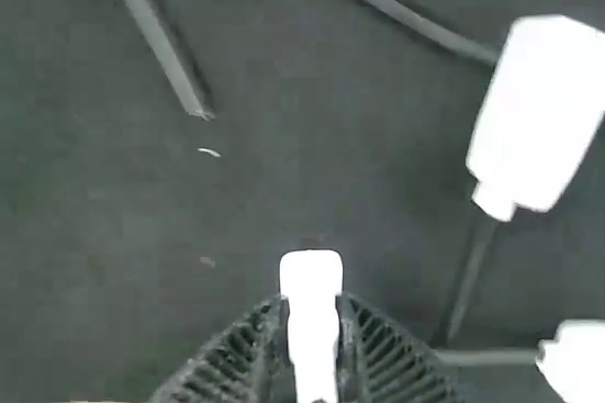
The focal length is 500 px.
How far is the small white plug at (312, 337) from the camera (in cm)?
12.0
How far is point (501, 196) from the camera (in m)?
0.164
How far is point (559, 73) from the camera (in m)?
0.139
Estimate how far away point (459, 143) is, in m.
0.167
